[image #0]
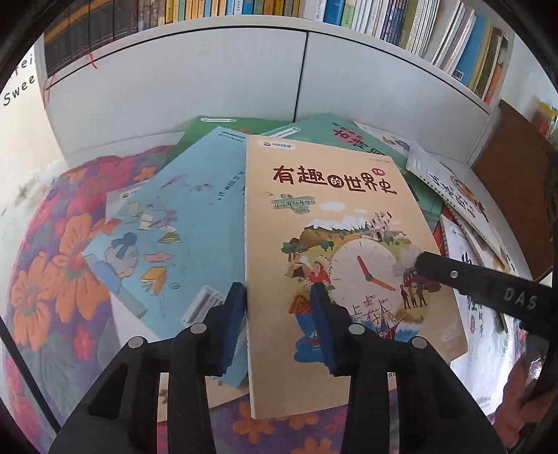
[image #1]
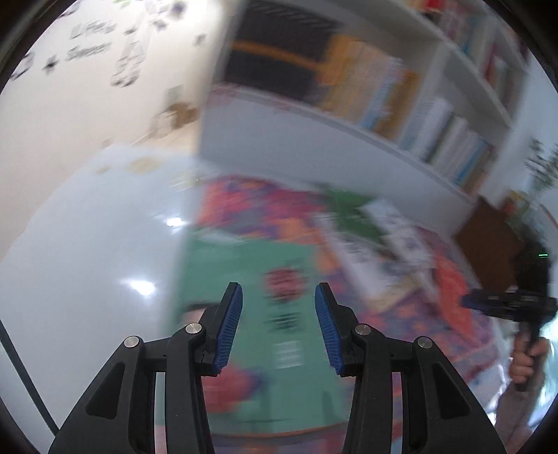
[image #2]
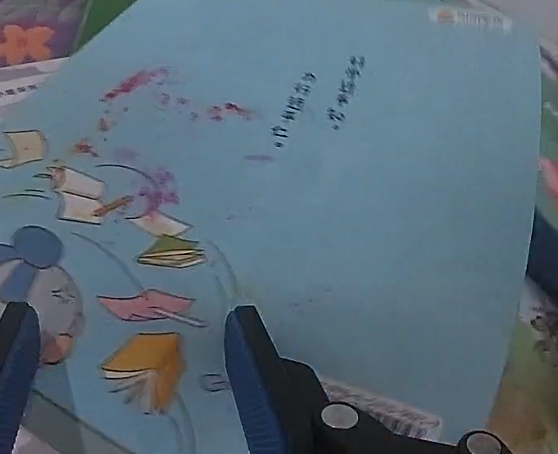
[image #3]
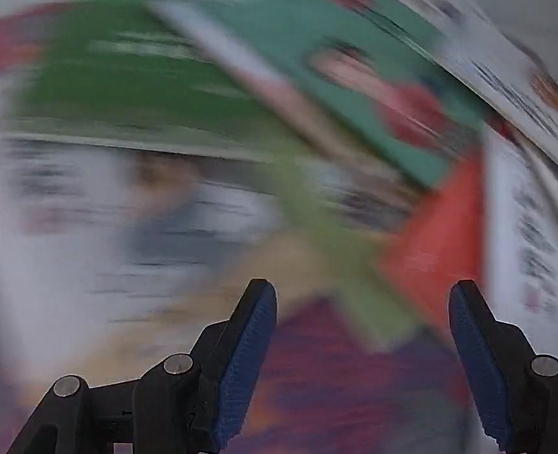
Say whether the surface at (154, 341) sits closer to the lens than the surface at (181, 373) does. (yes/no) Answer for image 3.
no
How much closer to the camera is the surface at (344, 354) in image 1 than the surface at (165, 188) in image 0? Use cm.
11 centimeters
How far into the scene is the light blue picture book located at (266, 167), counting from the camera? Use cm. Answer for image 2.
17 centimeters
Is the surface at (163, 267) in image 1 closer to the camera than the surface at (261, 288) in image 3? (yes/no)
no
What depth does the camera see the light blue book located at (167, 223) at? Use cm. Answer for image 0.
16 centimeters
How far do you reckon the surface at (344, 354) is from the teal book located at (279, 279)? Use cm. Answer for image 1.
17 centimeters
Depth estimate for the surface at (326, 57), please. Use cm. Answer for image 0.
24 centimeters
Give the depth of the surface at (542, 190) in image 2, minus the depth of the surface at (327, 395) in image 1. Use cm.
8 centimeters
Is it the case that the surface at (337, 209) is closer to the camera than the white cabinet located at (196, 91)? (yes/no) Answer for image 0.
yes
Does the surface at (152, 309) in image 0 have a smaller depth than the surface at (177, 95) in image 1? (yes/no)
yes
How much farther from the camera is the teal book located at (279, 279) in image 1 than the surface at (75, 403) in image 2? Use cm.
12 centimeters
